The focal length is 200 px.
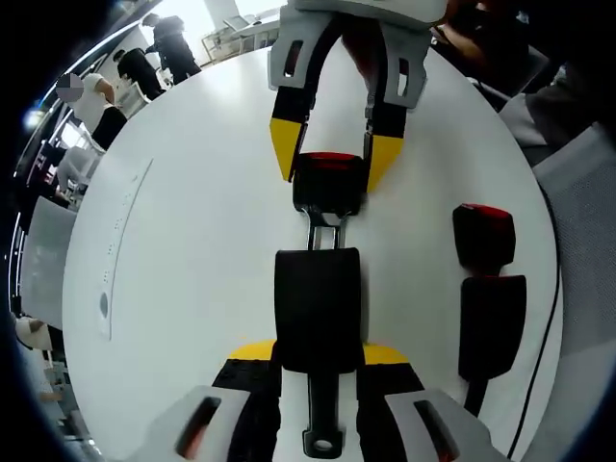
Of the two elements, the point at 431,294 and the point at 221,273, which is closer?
the point at 431,294

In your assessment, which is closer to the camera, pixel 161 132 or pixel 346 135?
pixel 346 135

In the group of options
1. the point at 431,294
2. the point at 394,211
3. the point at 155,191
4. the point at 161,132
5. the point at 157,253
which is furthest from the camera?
the point at 161,132

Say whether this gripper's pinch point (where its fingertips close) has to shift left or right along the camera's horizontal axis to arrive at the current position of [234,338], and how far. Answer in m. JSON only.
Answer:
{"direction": "left", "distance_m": 0.067}

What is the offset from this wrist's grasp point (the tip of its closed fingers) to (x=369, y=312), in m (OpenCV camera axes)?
(0.031, -0.014, 0.012)

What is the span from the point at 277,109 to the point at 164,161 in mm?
233

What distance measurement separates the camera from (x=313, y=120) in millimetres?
188

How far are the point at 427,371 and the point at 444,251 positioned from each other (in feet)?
0.29

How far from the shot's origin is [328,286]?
105 millimetres

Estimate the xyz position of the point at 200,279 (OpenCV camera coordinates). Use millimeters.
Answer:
(-100, 29, 152)

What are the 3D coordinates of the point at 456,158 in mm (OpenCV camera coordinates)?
(137, -86, 154)

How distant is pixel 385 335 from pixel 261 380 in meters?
0.09

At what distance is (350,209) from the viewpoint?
5.30 inches

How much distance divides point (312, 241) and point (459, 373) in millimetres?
152

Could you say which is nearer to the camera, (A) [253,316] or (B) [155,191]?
(A) [253,316]

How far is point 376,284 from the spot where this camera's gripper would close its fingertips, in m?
0.05

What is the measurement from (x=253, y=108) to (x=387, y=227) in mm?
227

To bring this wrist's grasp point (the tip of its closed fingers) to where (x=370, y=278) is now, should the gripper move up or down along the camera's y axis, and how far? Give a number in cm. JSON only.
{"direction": "up", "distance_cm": 3.6}

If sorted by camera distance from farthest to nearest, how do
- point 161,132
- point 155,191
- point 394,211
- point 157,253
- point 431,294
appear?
point 161,132 > point 155,191 > point 157,253 > point 394,211 > point 431,294

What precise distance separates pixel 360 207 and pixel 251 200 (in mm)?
91

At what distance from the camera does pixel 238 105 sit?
22.5 cm

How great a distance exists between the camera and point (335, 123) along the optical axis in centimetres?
18.2

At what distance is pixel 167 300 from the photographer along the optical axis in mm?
151

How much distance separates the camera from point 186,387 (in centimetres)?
12.4

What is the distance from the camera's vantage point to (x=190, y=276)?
15.4cm

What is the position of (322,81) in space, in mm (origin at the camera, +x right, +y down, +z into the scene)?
(7, -229, 217)

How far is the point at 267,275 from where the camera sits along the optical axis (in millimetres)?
145
